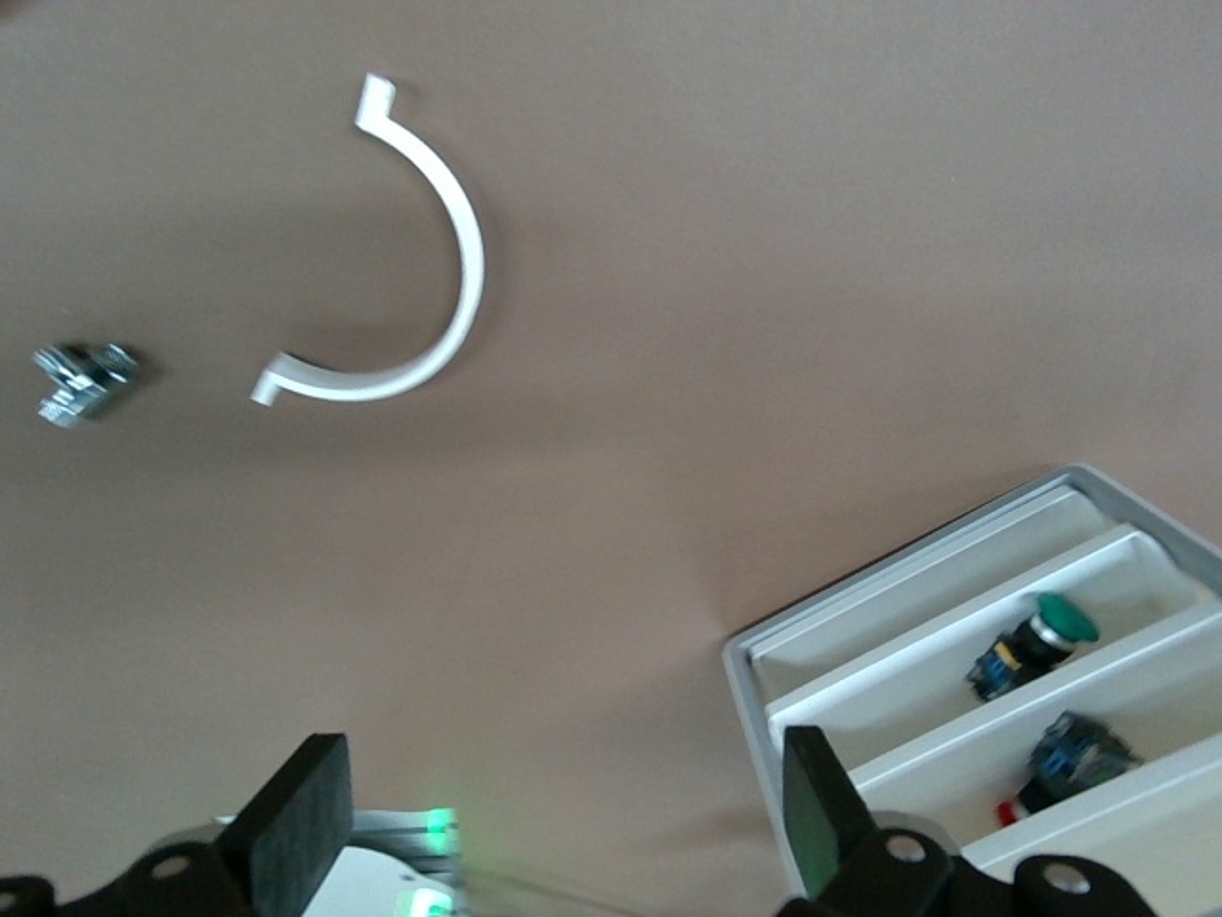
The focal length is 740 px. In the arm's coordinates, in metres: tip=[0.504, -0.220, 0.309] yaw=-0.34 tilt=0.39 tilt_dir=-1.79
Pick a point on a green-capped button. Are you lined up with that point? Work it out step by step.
Green-capped button: pixel (1043, 640)
Going straight down, the gripper lands at: (571, 326)
Offset right in the picture ≈ 0.274 m
Offset up in the picture ≈ -0.167 m
Picture right, in the arm's axes = (cos(yaw), sin(yaw)) = (cos(-0.34), sin(-0.34)) = (0.943, -0.333)
Picture up, in the arm's axes = (-sin(yaw), cos(yaw)) = (0.333, 0.943)
Move = offset right × picture right + offset up × picture up = 0.274 × (0.943, -0.333) + (-0.167) × (0.333, 0.943) = (0.203, -0.249) m
Target = tip + move = (0.504, -0.220) + (0.203, -0.249) = (0.707, -0.469) m
Distance to move = √(0.203² + (-0.249)²) = 0.321 m
Lined up (within 0.02 m)? 0.321 ≥ 0.02, so no
